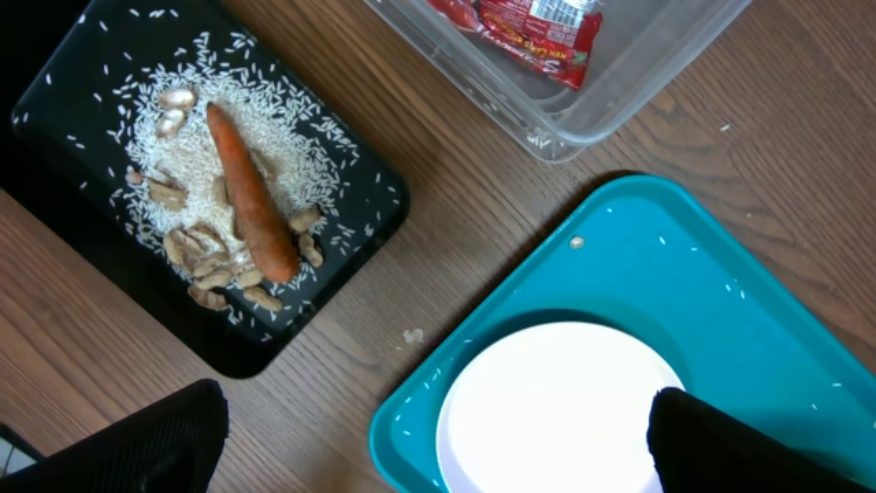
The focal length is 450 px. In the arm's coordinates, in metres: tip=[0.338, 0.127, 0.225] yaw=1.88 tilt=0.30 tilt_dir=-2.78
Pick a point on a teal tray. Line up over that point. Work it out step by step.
Teal tray: pixel (661, 280)
Going straight down, the gripper lands at: (444, 245)
Offset right in the picture ≈ 0.157 m
Offset up in the picture ≈ -0.022 m
Picture right, in the arm's axes = (cos(yaw), sin(yaw)) = (cos(1.88), sin(1.88)) = (-0.304, 0.953)
Picture up, in the arm's axes = (-sin(yaw), cos(yaw)) = (-0.953, -0.304)
Move = offset right * picture right + offset up * picture up = 0.157 * (-0.304, 0.953) + (-0.022) * (-0.953, -0.304) = (-0.027, 0.156) m
Target = tip + move = (0.338, 0.127) + (-0.027, 0.156) = (0.311, 0.283) m
Distance to move = sqrt((-0.027)^2 + 0.156^2) = 0.158 m
Lined up already (within 0.02 m)? 0.158 >= 0.02, so no
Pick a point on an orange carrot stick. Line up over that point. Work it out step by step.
Orange carrot stick: pixel (266, 233)
Going straight down, the gripper lands at: (444, 245)
Offset right in the picture ≈ -0.120 m
Offset up in the picture ≈ 0.010 m
Picture right, in the arm's axes = (cos(yaw), sin(yaw)) = (cos(1.88), sin(1.88)) = (-0.304, 0.953)
Picture up, in the arm's axes = (-sin(yaw), cos(yaw)) = (-0.953, -0.304)
Move = offset right * picture right + offset up * picture up = -0.120 * (-0.304, 0.953) + 0.010 * (-0.953, -0.304) = (0.027, -0.117) m
Target = tip + move = (0.338, 0.127) + (0.027, -0.117) = (0.365, 0.010) m
Distance to move = sqrt(0.027^2 + (-0.117)^2) = 0.120 m
Lined up already (within 0.02 m)? 0.120 >= 0.02, so no
